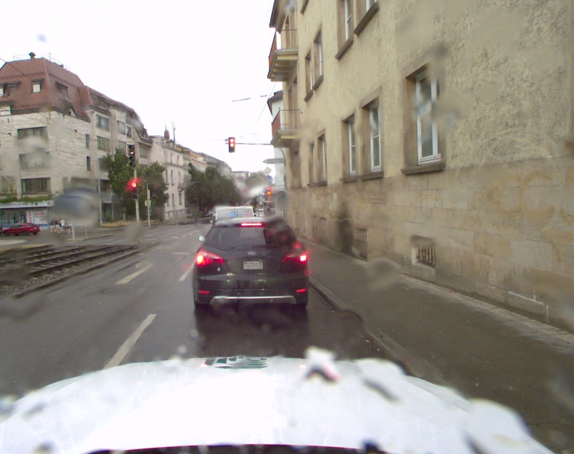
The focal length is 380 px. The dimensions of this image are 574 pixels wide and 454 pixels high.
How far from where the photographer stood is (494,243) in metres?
5.56

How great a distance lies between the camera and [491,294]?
5.66m

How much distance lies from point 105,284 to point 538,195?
788 cm

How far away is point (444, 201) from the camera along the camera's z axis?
6.69 metres

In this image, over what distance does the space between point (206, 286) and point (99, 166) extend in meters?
49.4

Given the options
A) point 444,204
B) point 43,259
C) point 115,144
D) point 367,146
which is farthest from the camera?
point 115,144

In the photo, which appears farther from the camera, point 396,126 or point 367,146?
point 367,146

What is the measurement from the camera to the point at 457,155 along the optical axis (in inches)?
245

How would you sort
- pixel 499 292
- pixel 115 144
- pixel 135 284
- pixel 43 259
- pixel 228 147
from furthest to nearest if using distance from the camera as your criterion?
1. pixel 115 144
2. pixel 228 147
3. pixel 43 259
4. pixel 135 284
5. pixel 499 292

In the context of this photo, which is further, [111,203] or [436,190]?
[111,203]

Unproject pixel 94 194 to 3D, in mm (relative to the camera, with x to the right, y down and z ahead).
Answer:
(-28099, -4688, 51364)

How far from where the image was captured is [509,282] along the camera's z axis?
532cm

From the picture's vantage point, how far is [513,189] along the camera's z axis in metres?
5.16

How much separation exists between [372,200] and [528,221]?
16.5ft

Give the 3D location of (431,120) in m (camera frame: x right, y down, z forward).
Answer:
(2.55, -1.93, 7.33)

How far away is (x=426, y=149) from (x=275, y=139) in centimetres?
1358

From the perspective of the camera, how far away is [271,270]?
5.37 m

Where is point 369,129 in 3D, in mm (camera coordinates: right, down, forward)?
(2075, -2536, 10332)

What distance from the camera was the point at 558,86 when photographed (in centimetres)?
441

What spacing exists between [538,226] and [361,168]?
595 centimetres

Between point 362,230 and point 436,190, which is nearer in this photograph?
point 436,190

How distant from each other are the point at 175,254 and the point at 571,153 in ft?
41.2

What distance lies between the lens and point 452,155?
6380 mm
